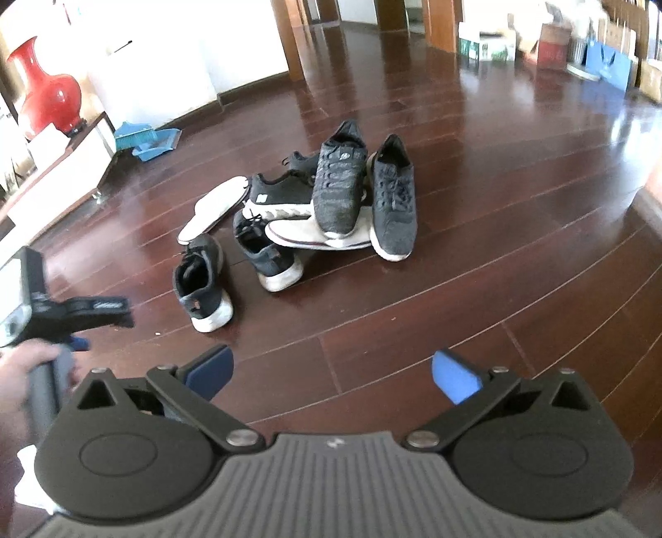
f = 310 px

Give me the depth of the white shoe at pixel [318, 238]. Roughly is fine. Close to 58 cm.
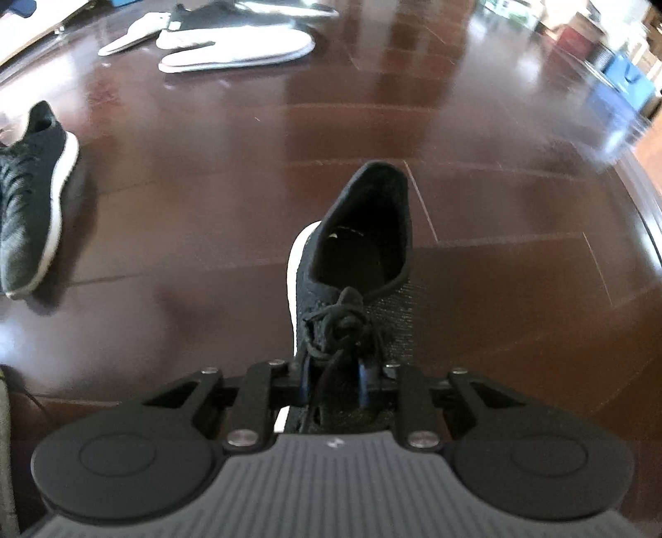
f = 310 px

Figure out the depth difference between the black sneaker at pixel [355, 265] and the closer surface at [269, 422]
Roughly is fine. About 11 cm.
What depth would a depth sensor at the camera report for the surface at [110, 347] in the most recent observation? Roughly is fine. Approximately 23 cm.
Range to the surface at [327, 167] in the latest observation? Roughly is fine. Close to 34 cm.
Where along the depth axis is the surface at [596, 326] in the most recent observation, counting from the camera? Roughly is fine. 31 cm, roughly.
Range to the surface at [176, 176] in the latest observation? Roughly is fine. It's roughly 32 cm from the lens.
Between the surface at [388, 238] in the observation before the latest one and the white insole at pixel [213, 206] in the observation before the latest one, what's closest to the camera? Closer: the surface at [388, 238] in the observation before the latest one
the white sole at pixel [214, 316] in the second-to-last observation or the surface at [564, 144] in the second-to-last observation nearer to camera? The white sole at pixel [214, 316] in the second-to-last observation is closer.
